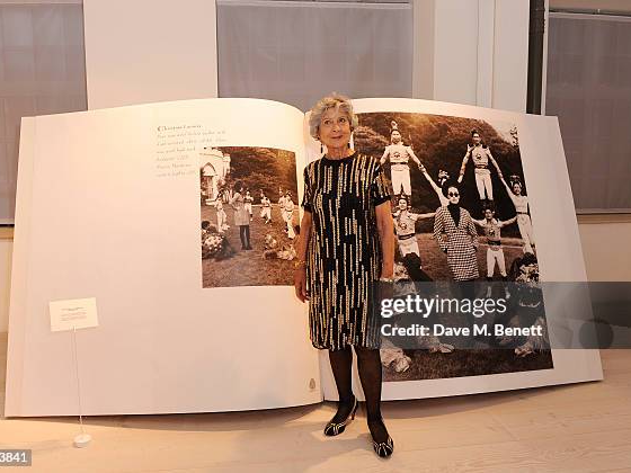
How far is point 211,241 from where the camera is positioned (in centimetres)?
228

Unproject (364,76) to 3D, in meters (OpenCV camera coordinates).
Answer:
(0.34, -1.11, 3.70)

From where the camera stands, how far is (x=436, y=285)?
2.47 meters

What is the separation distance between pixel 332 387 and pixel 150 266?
0.97 metres

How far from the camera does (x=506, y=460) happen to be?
1.93 meters

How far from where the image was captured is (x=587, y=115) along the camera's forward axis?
3866 millimetres

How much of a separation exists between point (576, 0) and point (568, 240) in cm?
199

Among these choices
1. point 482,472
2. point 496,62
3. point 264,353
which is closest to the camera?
point 482,472

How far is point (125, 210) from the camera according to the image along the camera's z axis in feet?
7.56

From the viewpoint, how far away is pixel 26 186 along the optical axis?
7.80ft

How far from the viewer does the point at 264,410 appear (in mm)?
2369

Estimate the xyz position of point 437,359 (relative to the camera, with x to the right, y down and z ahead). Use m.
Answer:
(0.55, 0.56, 2.41)

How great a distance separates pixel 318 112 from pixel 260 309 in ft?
2.81

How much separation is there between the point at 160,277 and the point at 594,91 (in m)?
3.32

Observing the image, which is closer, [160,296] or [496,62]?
[160,296]

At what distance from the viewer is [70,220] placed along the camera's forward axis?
232 cm

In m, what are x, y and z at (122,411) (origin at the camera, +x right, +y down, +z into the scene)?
(-0.81, 0.73, 2.22)

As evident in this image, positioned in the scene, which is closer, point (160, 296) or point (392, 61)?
point (160, 296)

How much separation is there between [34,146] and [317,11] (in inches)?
82.8

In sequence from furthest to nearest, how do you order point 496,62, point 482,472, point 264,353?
1. point 496,62
2. point 264,353
3. point 482,472

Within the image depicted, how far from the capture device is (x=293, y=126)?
242 centimetres

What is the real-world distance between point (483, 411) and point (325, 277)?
1.00m

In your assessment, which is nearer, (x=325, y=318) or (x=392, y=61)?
(x=325, y=318)
